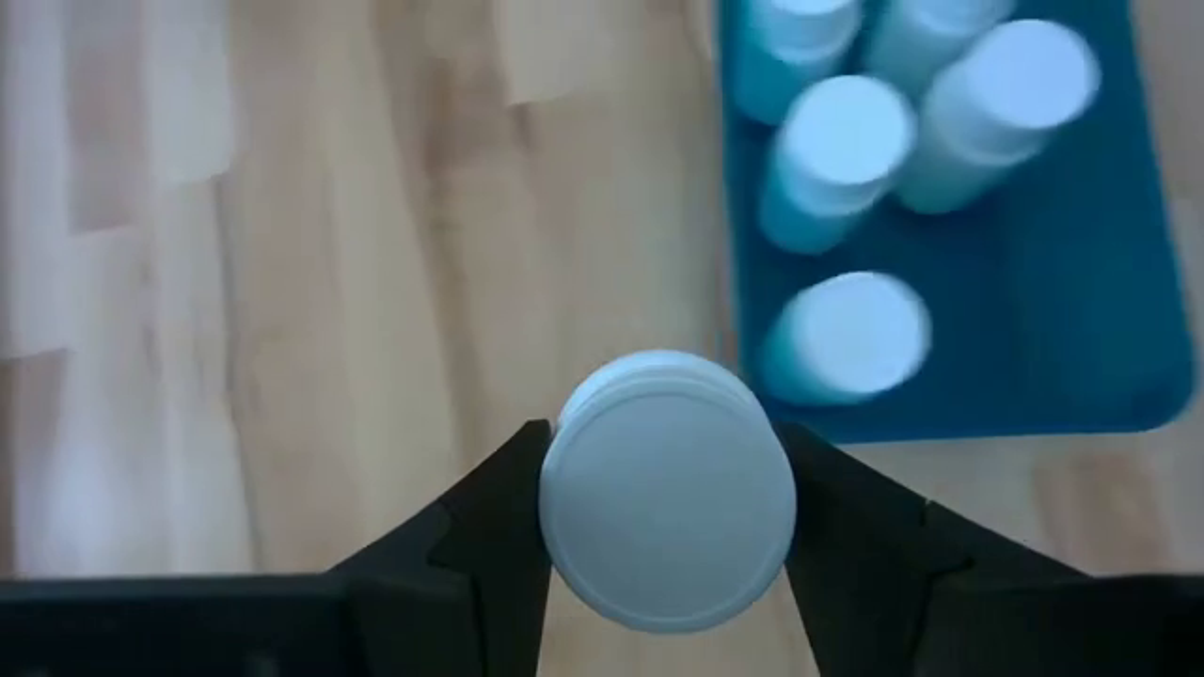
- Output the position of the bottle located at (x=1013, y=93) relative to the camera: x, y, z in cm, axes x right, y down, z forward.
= 12.4, -7.7, 18.4
